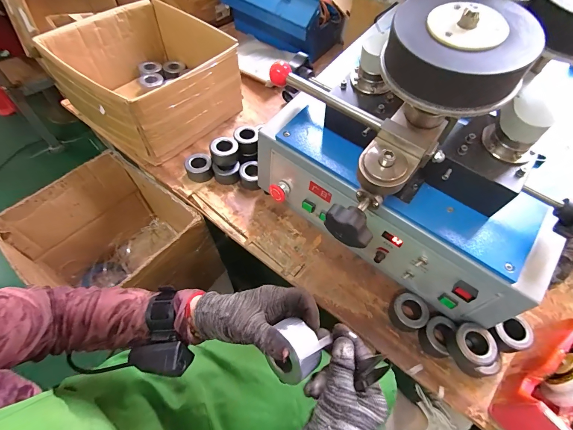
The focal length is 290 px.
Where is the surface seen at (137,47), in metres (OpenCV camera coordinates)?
(-0.410, -0.462, 0.814)

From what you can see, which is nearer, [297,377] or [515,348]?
[297,377]

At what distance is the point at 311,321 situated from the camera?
0.323m

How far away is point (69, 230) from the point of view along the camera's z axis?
72.4 centimetres

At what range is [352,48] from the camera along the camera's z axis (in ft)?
2.009

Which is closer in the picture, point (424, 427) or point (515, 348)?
point (515, 348)

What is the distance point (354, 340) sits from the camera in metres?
0.309

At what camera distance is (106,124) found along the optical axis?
0.646 m

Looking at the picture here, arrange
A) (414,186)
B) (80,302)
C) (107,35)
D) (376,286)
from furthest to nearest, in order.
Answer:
(107,35)
(376,286)
(414,186)
(80,302)

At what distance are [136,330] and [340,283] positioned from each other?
351mm

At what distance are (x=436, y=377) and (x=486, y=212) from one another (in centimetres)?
28.4

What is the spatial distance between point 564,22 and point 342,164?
0.308 m

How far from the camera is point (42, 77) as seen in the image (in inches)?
54.65

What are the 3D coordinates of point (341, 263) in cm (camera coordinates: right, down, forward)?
(11.1, 9.7, 57.9)

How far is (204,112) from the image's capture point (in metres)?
0.709

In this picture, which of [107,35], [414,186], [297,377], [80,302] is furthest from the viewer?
[107,35]

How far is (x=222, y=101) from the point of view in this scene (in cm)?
74.1

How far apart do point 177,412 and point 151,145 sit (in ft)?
1.650

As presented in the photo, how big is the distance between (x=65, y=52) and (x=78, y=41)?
3.9cm

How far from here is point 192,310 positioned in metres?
0.346

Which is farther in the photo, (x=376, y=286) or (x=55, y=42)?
(x=55, y=42)

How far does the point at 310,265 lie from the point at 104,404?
374 mm

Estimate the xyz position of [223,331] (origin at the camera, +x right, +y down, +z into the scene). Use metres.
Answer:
(-0.068, 0.126, 0.317)
